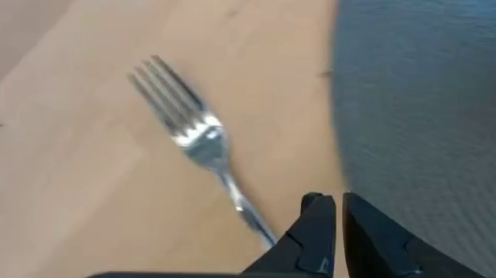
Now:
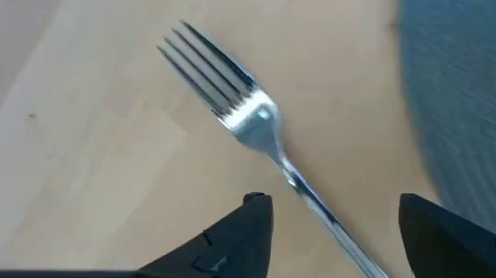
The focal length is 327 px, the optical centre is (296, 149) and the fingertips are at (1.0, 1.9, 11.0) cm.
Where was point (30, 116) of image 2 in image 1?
out of view
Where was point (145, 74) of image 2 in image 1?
[113, 96]
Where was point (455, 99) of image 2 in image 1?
[373, 136]
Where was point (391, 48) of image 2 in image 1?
[324, 91]
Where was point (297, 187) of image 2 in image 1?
[237, 201]
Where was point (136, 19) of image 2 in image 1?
[113, 50]
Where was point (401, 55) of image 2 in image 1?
[332, 97]
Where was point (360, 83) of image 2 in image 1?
[297, 117]
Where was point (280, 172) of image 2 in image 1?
[223, 186]
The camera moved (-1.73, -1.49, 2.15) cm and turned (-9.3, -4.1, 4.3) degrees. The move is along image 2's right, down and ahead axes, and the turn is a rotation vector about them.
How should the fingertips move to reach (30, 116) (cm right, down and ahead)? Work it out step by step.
Match in image 1: out of view, so can't triangulate
Depth ≈ 17.3 cm
Right of the camera ≈ -14.3 cm
Down from the camera ≈ -1.7 cm
From the fingertips = (right, down, depth) - fingertips = (-14.3, -1.7, 17.3) - (1.0, 1.9, 11.0) = (-15.3, -3.6, 6.3) cm
Between the fingers? no
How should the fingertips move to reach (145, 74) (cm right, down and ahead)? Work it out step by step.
Match in image 1: (113, 96)
Lens distortion: small
With the camera's turn undone = (113, 96) rotated by (9.3, 4.1, -4.3) degrees = (131, 56)
Shift in y = 56 - 74 = -18 px
Pixels from centre = 56 - 149 = -93 px
Depth = (focal length × move down - pixels from centre × move ahead) / shift = (327 × (-1.49) - (-93) × 2.15) / (-18) = (-487.23 - (-199.95)) / (-18) = -287.28 / (-18) = 16.0 cm
Right of the camera = (x - centre x) × depth / focal length = (145 - 296) × 16.0 / 327 = -7.4 cm
Down from the camera = (y - centre y) × depth / focal length = (74 - 149) × 16.0 / 327 = -3.7 cm
From the fingertips = (right, down, depth) - fingertips = (-7.4, -3.7, 16.0) - (1.0, 1.9, 11.0) = (-8.4, -5.6, 5.0) cm
Between the fingers? no
